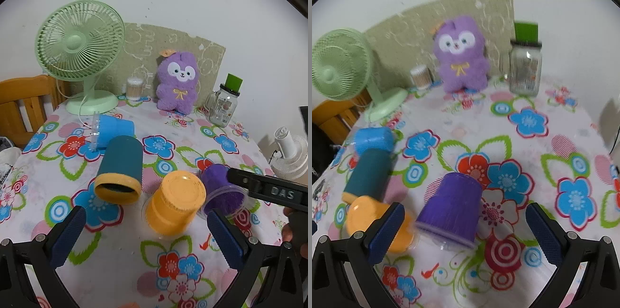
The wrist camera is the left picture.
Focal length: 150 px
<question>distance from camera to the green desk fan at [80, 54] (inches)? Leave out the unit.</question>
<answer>9.1</answer>
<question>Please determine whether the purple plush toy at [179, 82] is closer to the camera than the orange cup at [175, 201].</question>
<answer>no</answer>
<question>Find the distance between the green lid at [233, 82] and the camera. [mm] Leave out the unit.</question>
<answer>366</answer>
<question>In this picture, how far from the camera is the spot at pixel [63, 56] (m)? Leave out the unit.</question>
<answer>0.219</answer>
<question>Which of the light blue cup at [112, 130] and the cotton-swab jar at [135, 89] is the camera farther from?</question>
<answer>cotton-swab jar</answer>
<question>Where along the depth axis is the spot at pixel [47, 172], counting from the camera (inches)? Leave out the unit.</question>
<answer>8.5</answer>
